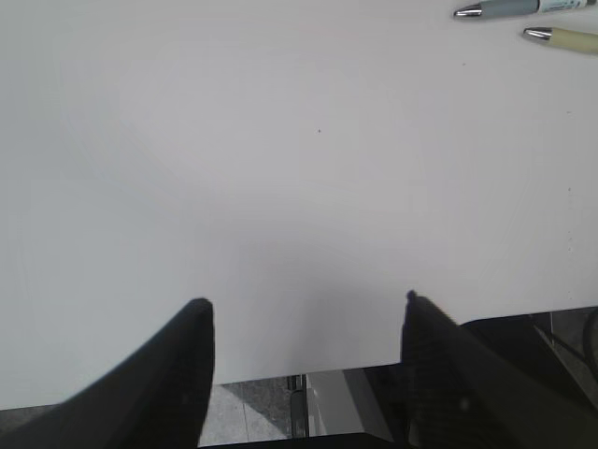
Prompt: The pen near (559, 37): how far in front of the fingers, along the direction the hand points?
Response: Approximately 23.4 centimeters.

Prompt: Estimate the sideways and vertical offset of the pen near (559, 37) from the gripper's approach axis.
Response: Right by 17.2 centimeters, then up by 6.8 centimeters.

